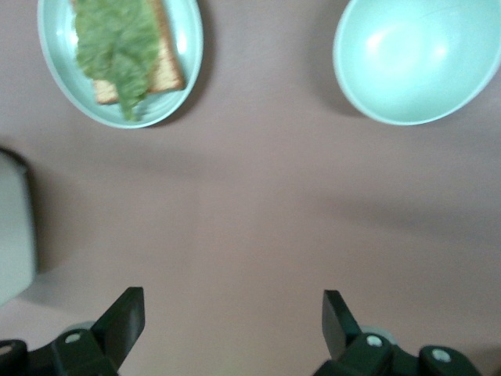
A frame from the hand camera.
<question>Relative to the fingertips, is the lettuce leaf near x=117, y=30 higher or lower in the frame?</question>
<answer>higher</answer>
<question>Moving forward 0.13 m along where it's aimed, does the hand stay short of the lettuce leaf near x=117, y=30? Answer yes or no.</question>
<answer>yes</answer>
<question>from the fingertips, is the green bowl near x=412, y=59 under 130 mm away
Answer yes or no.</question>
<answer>no</answer>
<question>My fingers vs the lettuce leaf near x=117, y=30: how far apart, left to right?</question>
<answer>0.137 m to the left</answer>
